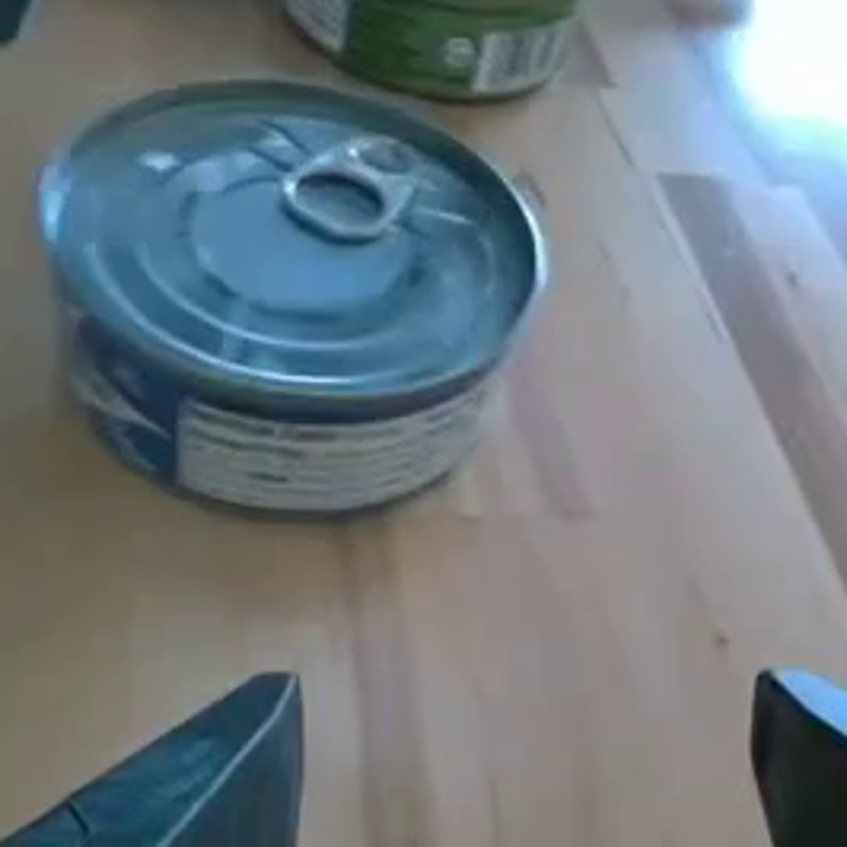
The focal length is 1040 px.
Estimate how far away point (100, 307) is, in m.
0.158
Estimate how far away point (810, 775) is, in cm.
9.3
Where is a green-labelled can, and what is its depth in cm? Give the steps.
Location: (428, 11)
Edge pixels: (304, 31), (568, 31)
Apparent size = 568 - 304 = 264 px
True size ≈ 6.9 cm
Depth = focal length * true size / apparent size = 1040 * 6.9 / 264 = 27.2 cm
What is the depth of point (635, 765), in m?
0.167
